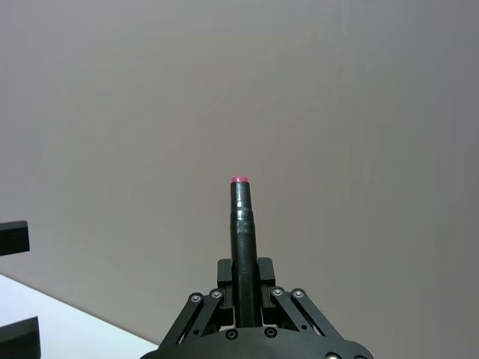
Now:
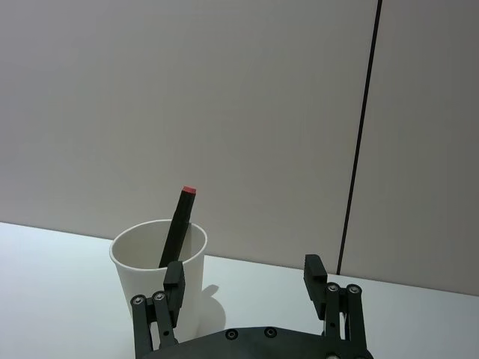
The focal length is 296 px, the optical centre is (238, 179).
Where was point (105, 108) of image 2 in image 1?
[179, 163]
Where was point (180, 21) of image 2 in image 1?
[312, 66]
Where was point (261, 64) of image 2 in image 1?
[428, 137]
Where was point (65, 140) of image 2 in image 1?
[118, 194]
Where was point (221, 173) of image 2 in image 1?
[328, 283]
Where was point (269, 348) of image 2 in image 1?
on the gripper
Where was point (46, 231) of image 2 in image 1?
[63, 303]
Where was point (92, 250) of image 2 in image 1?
[115, 349]
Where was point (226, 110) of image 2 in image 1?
[356, 193]
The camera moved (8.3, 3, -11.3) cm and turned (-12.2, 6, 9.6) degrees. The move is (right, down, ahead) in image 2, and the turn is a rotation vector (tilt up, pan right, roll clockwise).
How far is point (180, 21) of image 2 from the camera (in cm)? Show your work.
Match in image 1: (312, 66)
Lens distortion: small
With the camera's turn undone = (312, 66) rotated by (12.2, -6, -9.6) degrees = (259, -20)
Disparity in x = 259 − 180 = 79 px
Pixels from centre = 259 − 238 = 21 px
Depth = (focal length × move right − pixels from centre × move ahead) ÷ disparity = (296 × 8.3 − 21 × (-11.3)) ÷ 79 = (2456.8 − (-237.3)) ÷ 79 = 2694.1 ÷ 79 = 34.1 cm
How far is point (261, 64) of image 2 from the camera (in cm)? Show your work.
Match in image 1: (428, 137)
Lens distortion: small
With the camera's turn undone = (428, 137) rotated by (12.2, -6, -9.6) degrees = (383, 45)
Disparity in x = 383 − 261 = 122 px
Pixels from centre = 383 − 238 = 145 px
Depth = (focal length × move right − pixels from centre × move ahead) ÷ disparity = (296 × 8.3 − 145 × (-11.3)) ÷ 122 = (2456.8 − (-1638.5)) ÷ 122 = 4095.3 ÷ 122 = 33.6 cm
